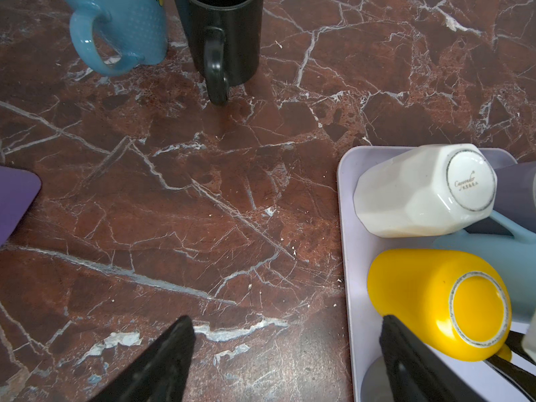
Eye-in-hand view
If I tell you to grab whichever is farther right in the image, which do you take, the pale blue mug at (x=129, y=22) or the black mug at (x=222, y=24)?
the black mug

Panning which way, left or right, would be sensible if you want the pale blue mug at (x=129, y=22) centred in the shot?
left

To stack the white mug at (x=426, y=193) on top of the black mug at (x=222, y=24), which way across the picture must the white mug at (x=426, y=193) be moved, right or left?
left

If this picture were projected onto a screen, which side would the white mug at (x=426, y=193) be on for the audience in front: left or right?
right

